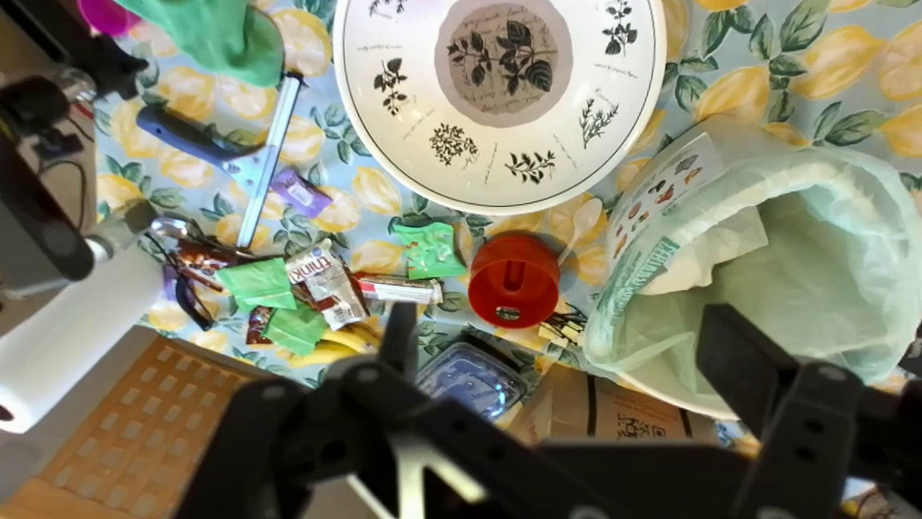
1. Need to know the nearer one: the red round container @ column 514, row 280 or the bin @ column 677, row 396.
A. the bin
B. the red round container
A
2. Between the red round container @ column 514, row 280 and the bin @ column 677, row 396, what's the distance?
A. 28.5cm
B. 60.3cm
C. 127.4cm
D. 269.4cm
A
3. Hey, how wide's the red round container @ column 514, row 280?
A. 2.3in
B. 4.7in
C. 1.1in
B
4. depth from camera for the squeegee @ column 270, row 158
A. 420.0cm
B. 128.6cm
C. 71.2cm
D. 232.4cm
C
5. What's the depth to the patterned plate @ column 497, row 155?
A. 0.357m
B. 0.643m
B
